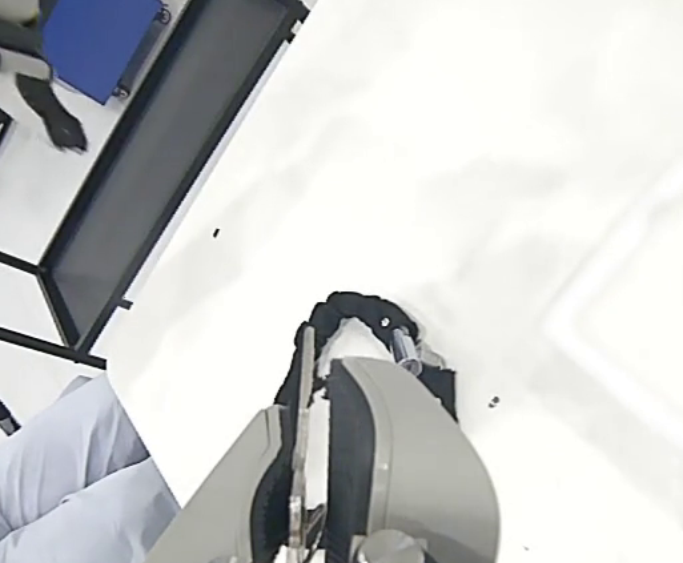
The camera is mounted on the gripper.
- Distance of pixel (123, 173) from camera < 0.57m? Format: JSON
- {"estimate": false}
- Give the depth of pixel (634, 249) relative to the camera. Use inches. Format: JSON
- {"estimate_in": 15.8}
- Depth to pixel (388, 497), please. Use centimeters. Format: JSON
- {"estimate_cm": 9.5}
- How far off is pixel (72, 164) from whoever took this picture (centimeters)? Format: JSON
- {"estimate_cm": 245.1}
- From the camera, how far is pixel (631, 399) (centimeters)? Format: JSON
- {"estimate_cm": 36.9}
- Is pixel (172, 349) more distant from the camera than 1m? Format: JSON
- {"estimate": false}
